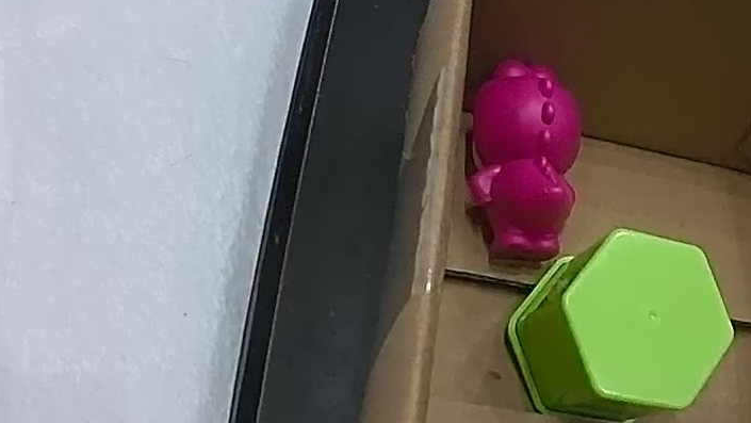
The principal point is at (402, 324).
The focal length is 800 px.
### Give the green hexagonal cup's coordinates in the camera frame, in inches, with axes x right, y down, z forward.
(2.3, 0.2, 7.6)

